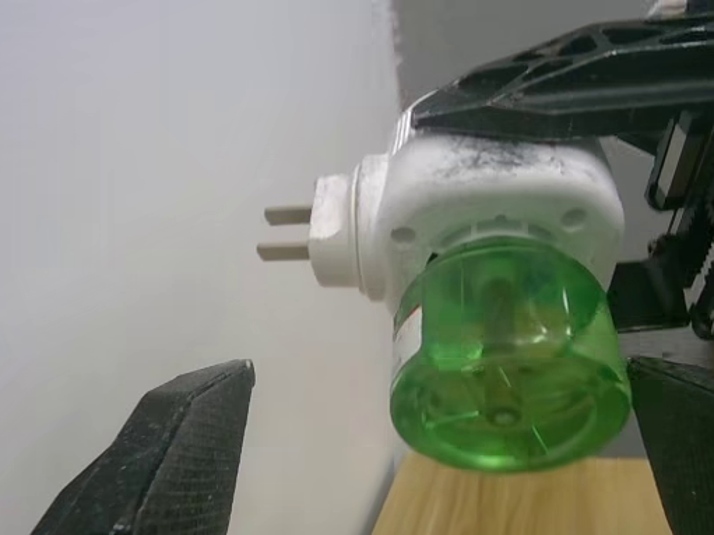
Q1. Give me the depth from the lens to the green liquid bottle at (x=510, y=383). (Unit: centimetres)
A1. Looks like 9.4 cm.

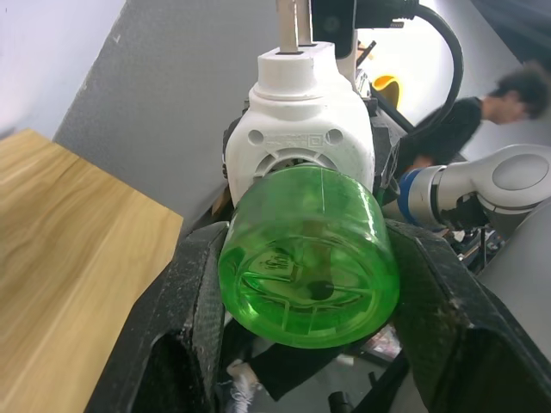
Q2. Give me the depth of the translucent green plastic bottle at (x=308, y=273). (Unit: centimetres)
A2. Looks like 8.4 cm.

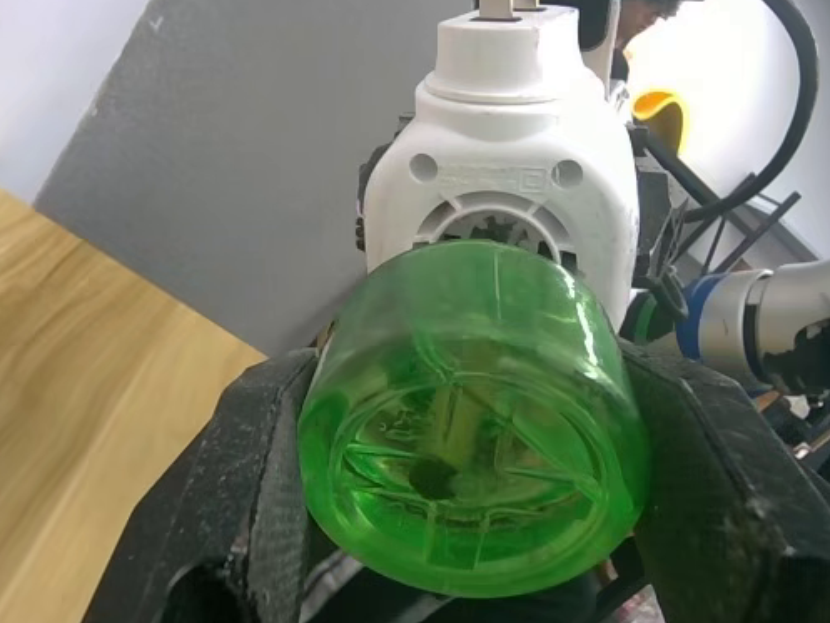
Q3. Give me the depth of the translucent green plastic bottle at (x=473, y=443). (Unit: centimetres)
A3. Looks like 8.5 cm.

